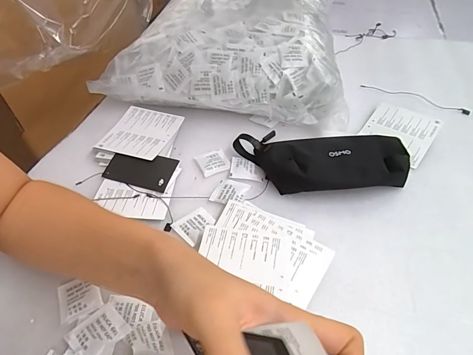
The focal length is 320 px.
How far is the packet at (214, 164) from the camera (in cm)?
42.3
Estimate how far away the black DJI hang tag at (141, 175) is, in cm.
40.8
